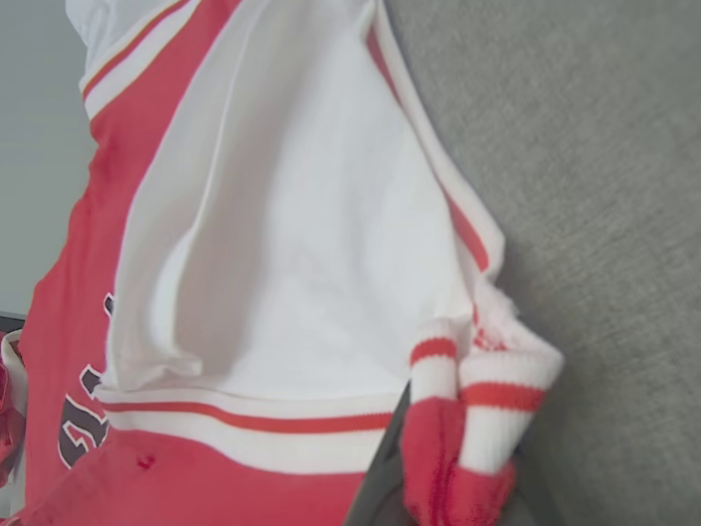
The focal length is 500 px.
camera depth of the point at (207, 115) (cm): 15
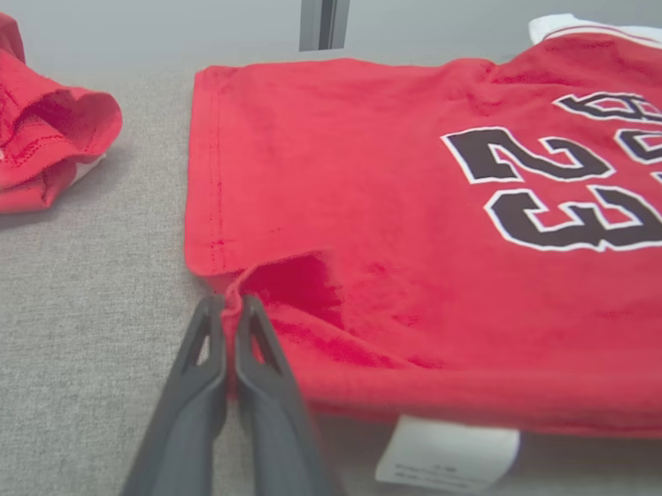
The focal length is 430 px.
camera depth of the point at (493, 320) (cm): 17
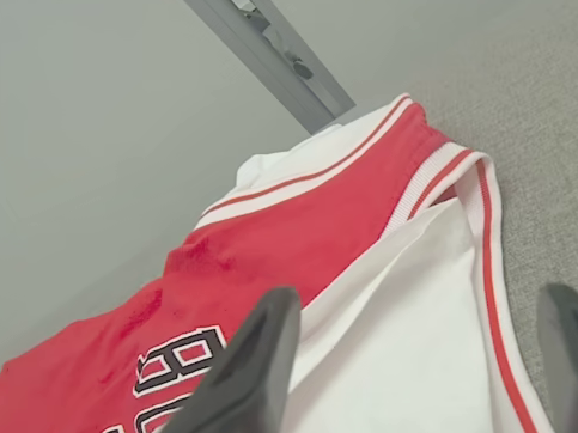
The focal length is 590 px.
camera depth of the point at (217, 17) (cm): 71
